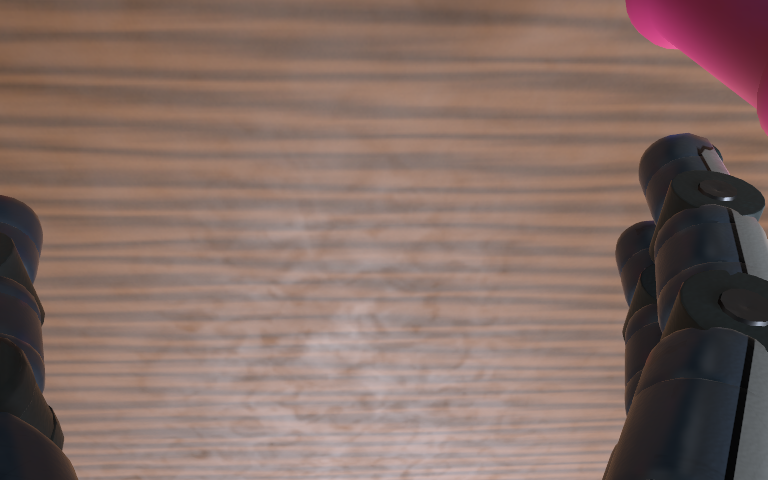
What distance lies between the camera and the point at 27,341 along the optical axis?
8.7cm

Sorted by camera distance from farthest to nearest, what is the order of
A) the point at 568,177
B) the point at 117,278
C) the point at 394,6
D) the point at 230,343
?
1. the point at 230,343
2. the point at 117,278
3. the point at 568,177
4. the point at 394,6

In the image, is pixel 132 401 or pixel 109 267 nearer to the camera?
pixel 109 267

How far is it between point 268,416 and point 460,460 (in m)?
0.25

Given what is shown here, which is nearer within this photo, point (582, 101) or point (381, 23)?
point (381, 23)

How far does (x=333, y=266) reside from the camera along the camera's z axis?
1.849 feet

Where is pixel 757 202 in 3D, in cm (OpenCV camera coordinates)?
(5.6, -0.6, 9.2)

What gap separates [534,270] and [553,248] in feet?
0.10

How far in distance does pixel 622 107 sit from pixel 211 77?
1.051ft

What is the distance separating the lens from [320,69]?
0.45 meters

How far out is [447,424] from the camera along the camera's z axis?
28.11 inches

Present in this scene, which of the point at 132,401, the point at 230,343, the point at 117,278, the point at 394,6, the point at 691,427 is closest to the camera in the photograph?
the point at 691,427

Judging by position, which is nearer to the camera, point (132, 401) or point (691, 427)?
point (691, 427)

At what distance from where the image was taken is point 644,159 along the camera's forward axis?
0.11 m

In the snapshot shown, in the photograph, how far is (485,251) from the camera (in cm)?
56.3

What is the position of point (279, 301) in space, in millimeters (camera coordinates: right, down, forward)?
(-101, 59, 586)

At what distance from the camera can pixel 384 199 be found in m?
0.52

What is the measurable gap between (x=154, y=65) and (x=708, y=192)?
42.9 cm

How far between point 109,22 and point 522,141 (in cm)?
32.2

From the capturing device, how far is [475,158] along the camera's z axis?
0.50 m

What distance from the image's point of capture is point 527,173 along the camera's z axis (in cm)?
51.5

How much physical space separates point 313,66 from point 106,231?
0.24m

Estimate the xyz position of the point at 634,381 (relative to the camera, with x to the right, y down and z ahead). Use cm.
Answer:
(3.9, 2.2, 9.3)
